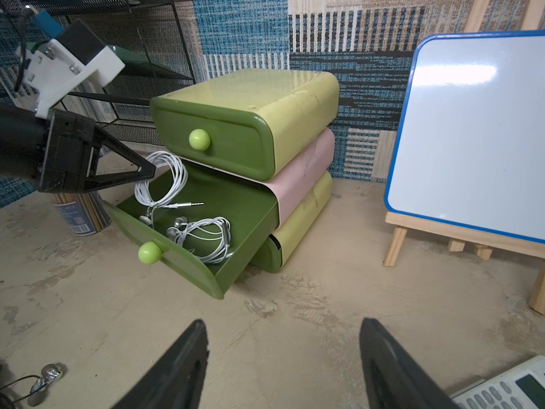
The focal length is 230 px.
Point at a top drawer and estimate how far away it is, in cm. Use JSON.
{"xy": [258, 114], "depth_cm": 23.0}
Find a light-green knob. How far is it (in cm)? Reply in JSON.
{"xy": [198, 137], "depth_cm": 27.0}
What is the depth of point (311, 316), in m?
0.306
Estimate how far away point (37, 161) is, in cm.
20.3
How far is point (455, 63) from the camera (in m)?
0.274
